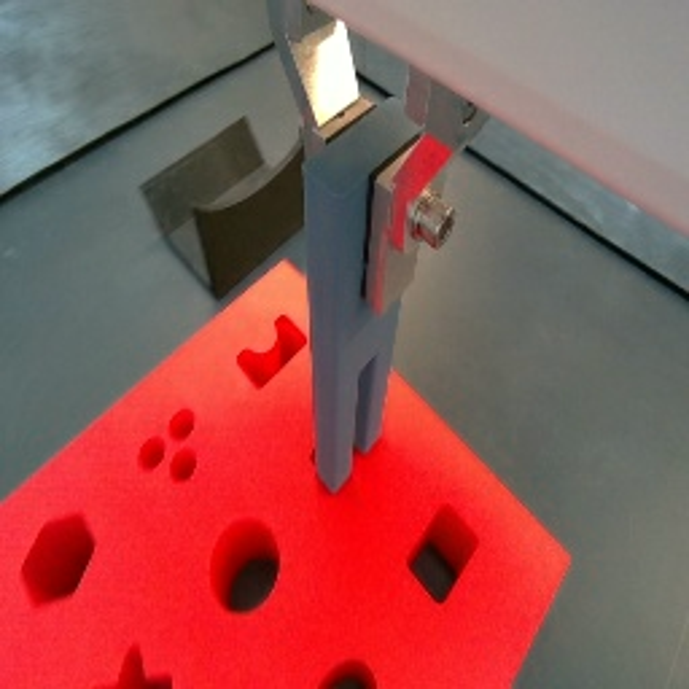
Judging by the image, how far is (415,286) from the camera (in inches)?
14.34

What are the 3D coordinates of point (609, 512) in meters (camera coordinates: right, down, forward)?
(0.180, 0.082, 0.275)

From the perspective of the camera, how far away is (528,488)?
0.924ft

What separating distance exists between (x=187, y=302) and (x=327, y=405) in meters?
0.214

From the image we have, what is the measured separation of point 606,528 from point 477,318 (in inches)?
5.66

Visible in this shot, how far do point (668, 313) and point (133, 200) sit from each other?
1.615 ft

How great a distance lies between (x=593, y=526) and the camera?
0.271m

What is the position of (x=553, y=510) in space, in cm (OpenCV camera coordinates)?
(14.2, 8.0, 27.5)

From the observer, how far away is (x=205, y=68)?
19.96 inches

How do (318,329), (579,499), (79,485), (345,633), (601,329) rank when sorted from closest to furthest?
(318,329)
(345,633)
(79,485)
(579,499)
(601,329)

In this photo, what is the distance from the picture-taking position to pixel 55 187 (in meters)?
0.422

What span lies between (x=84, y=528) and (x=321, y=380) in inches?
6.09

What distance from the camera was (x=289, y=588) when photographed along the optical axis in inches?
8.10

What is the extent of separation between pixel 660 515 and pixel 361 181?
0.283 metres

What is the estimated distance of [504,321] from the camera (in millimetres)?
347

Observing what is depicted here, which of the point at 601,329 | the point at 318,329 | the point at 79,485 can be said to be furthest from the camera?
the point at 601,329

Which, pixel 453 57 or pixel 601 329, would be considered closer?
pixel 453 57

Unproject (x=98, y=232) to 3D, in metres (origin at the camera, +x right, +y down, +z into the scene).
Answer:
(-0.223, -0.081, 0.391)

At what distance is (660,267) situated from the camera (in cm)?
36.6

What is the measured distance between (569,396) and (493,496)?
12.9 cm

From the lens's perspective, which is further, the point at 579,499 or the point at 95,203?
the point at 95,203

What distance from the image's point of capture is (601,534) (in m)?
0.269

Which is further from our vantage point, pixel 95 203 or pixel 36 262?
pixel 95 203
